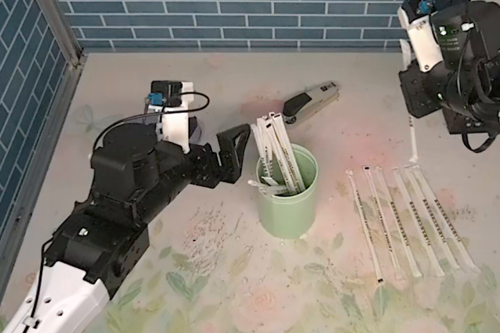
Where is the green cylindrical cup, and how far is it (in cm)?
(291, 215), 87.4 cm
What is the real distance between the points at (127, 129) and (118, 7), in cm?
69.4
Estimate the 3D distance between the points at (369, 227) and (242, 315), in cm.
27.5
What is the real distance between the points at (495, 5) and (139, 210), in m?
0.441
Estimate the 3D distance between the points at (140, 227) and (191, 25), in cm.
74.0
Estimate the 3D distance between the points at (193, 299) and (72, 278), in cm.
40.6
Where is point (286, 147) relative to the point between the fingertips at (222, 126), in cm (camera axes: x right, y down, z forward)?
9.1, 4.3, 12.8
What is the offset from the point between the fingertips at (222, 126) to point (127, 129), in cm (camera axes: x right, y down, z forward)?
-8.0, -0.7, -17.7
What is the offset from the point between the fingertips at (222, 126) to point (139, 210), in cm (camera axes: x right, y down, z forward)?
-7.0, 8.5, -16.7
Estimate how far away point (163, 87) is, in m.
0.619
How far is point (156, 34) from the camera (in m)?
1.239
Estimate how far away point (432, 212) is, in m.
0.968
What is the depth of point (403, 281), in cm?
88.6
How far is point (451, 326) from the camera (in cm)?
83.9
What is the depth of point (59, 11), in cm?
116.5
